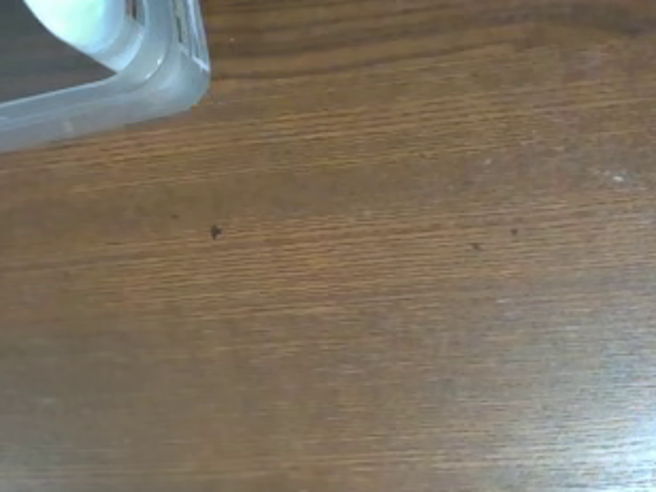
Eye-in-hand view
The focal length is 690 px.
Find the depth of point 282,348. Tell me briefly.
The depth is 315 mm.
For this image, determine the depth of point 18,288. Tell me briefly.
Roughly 323 mm from the viewpoint.
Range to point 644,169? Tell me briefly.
Estimated at 297 mm.
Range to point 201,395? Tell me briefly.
Around 319 mm.
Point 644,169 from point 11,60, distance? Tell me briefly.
My estimate is 283 mm.
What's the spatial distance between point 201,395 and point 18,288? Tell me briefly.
roughly 100 mm
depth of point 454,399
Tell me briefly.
Point 454,399 sits about 310 mm away.
